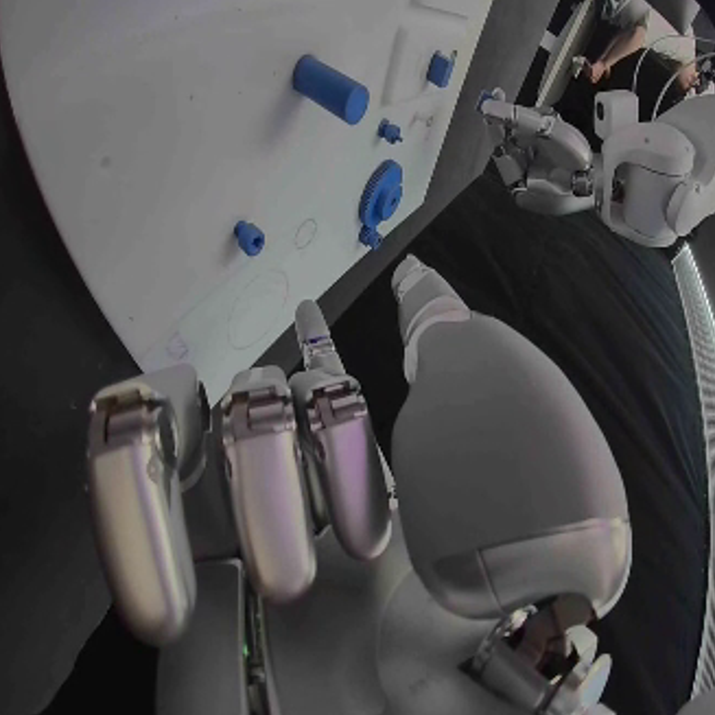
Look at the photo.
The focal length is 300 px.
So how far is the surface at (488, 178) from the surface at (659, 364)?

128.1 cm.

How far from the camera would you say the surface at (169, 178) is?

9.9 cm.

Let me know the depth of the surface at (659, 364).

104.2 cm.

